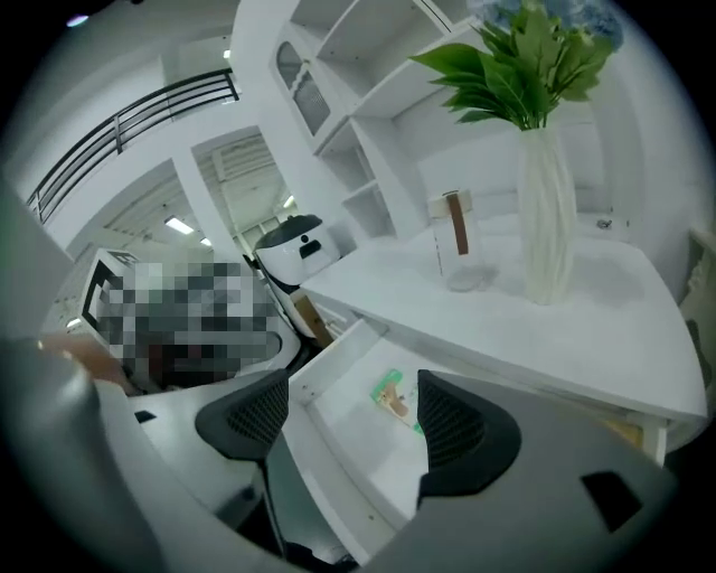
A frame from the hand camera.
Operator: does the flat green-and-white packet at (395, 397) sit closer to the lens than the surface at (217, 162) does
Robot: yep
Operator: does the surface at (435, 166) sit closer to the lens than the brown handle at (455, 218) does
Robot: nope
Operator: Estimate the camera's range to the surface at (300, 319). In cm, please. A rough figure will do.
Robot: 123 cm
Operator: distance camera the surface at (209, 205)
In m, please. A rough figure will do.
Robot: 1.21 m
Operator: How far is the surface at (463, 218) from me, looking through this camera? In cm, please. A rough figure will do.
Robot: 19 cm
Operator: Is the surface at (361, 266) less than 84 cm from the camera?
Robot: yep
